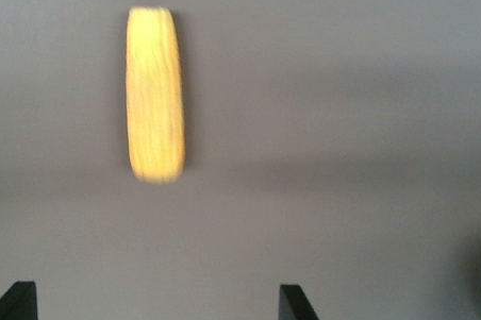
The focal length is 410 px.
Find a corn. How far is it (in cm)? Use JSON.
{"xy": [154, 73], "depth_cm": 35.2}
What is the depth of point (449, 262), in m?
0.440
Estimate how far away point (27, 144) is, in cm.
42.3
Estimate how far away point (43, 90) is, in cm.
40.5
